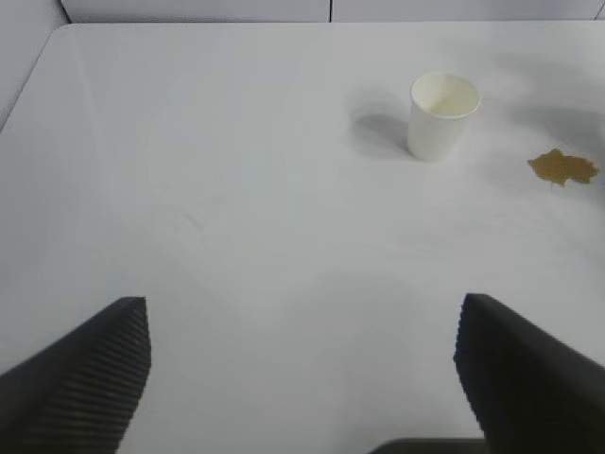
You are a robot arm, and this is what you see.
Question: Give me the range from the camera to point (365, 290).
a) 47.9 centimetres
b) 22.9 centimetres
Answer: a) 47.9 centimetres

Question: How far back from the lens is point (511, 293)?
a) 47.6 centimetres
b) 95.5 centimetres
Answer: a) 47.6 centimetres

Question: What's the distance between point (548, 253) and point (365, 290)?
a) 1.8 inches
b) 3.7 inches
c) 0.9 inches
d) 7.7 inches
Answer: d) 7.7 inches

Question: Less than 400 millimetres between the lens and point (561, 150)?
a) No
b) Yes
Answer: a) No

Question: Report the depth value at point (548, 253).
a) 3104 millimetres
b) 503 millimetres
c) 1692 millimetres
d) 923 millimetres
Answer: b) 503 millimetres

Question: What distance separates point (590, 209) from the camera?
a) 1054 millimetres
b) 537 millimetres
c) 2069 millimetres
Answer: b) 537 millimetres

